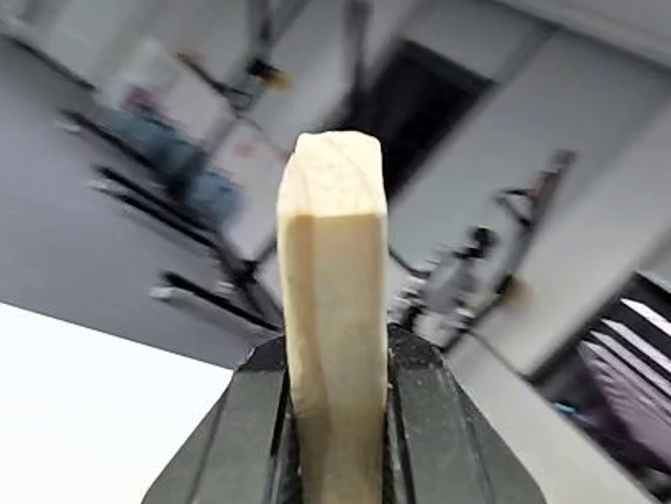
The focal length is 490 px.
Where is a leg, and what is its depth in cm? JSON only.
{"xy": [333, 233], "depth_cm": 6.3}
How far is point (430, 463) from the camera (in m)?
0.061
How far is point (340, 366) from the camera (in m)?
0.070
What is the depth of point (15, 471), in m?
0.323
